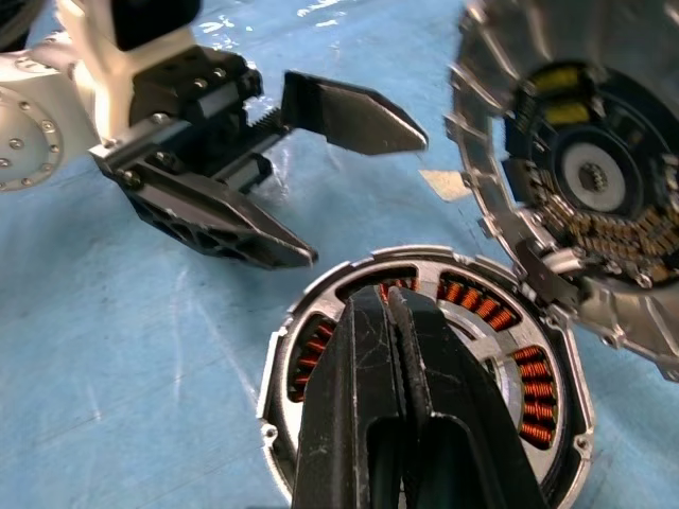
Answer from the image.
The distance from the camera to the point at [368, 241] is 0.198 meters.
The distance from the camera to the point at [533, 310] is 0.122 meters.
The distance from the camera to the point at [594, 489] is 0.124 meters.
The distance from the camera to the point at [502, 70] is 0.092 meters.
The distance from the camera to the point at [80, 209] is 0.255 meters.
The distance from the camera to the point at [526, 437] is 0.110 meters.
